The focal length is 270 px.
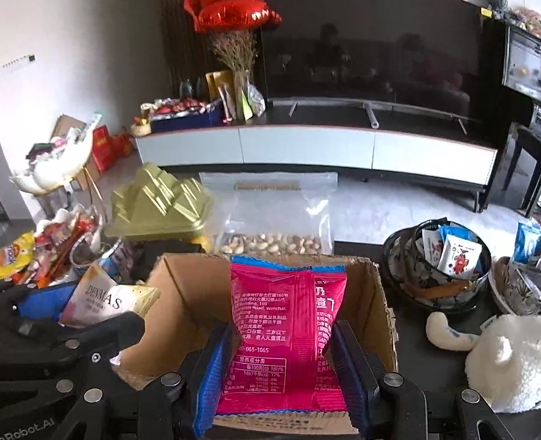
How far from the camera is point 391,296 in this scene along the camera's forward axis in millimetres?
390

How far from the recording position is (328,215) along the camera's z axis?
0.41 meters

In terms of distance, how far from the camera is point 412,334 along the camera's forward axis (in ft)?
1.08

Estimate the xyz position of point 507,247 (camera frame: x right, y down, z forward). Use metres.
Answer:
(1.179, 0.093, 0.971)

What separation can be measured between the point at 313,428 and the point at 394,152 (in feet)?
4.00

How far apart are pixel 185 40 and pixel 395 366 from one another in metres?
1.80

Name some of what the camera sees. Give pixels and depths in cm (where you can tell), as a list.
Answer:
- white packet (109, 299): 12.6 cm
- pink snack packet (286, 329): 10.0 cm
- plush toy (520, 360)

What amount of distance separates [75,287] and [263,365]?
0.14 metres

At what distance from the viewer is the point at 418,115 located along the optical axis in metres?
1.30

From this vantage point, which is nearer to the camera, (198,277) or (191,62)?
(198,277)

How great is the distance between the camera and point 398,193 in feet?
4.52

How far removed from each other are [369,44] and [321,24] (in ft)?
0.86

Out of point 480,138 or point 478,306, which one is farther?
point 480,138

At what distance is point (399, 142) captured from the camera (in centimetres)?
112.6

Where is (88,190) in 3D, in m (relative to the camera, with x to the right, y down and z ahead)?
(-1.498, -0.287, 1.881)

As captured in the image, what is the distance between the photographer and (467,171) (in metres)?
1.10

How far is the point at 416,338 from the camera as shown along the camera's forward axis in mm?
323

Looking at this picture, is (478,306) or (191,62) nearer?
(478,306)
